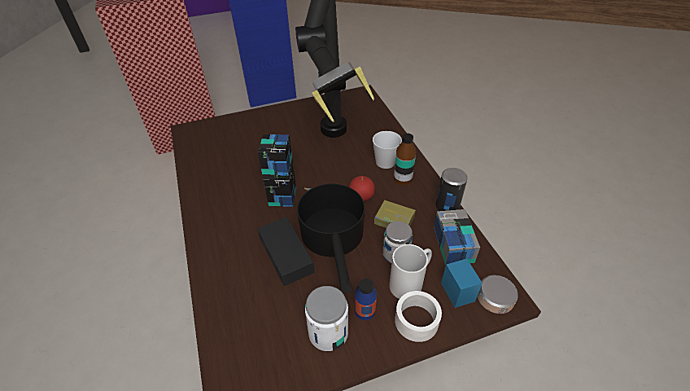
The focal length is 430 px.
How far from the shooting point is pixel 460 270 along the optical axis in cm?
94.8

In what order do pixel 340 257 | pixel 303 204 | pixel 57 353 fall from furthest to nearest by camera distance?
pixel 57 353
pixel 303 204
pixel 340 257

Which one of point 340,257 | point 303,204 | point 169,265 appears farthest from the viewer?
point 169,265

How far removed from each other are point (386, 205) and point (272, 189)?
31.0cm

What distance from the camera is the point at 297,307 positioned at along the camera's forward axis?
976 mm

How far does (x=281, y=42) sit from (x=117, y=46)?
86.5 cm

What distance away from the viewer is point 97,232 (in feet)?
6.40

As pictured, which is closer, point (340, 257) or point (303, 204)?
point (340, 257)

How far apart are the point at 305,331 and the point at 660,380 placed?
133.4 centimetres

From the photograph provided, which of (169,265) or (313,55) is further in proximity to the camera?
(169,265)

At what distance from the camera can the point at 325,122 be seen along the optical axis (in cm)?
141.1

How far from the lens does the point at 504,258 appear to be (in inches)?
72.00

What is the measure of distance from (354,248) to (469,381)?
2.472 feet

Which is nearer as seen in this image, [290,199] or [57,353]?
[290,199]

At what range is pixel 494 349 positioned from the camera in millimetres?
1551

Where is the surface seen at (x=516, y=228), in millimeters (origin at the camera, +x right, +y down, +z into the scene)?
(783, 151, 1945)

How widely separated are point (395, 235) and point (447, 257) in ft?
0.47

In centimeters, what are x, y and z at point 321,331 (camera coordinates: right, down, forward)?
(-4.5, 26.6, 83.5)

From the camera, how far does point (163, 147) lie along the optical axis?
2.31 m

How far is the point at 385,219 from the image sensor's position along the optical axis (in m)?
1.12

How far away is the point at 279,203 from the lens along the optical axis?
3.896 ft

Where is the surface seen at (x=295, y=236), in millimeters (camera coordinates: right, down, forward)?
(-123, 103, 1064)

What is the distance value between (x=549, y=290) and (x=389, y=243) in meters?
1.05
